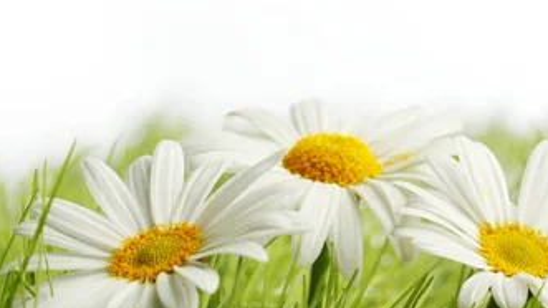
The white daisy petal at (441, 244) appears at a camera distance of 12 inches.
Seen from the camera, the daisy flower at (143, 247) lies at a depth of 12 inches.
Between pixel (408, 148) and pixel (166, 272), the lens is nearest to pixel (166, 272).
